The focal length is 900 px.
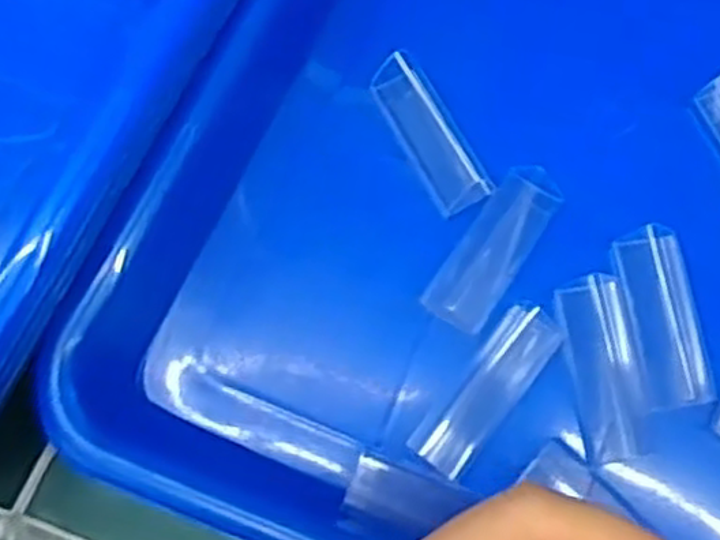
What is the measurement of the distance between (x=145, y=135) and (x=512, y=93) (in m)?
0.123

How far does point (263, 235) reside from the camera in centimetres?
29.9

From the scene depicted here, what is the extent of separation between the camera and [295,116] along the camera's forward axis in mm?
307

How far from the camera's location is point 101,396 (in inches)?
10.73

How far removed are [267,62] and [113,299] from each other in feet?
0.291

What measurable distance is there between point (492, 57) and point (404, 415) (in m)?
0.132

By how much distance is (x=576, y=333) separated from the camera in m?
0.272

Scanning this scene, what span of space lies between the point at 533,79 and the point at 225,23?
0.359 ft

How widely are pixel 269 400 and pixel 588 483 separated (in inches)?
3.84

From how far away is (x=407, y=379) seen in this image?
278 millimetres

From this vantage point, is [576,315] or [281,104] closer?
[576,315]

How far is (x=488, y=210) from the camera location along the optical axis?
286 mm

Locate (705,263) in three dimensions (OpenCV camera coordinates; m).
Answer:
(0.110, -0.001, 0.278)

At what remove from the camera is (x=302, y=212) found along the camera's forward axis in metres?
0.302

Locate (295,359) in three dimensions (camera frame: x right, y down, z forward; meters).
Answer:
(-0.019, 0.026, 0.286)

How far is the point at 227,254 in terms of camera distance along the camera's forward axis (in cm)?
29.7

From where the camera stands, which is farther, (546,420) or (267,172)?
(267,172)

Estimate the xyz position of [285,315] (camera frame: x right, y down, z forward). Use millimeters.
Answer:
(-22, 13, 291)

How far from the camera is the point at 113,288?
0.277m

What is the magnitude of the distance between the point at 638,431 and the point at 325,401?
0.309 ft
